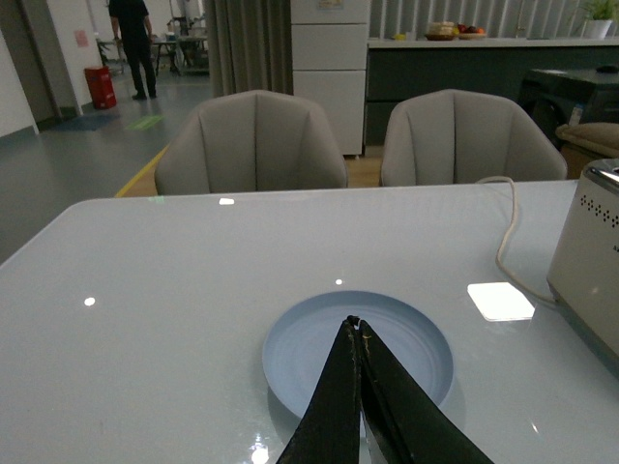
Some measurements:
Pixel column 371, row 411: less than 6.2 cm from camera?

no

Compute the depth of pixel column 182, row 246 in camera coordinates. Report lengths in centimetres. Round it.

65 cm

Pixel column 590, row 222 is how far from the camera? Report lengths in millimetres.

424 mm

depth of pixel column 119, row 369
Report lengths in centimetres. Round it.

42 cm

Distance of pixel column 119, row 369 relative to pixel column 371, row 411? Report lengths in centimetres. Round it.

42 cm

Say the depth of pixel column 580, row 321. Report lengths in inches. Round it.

18 in

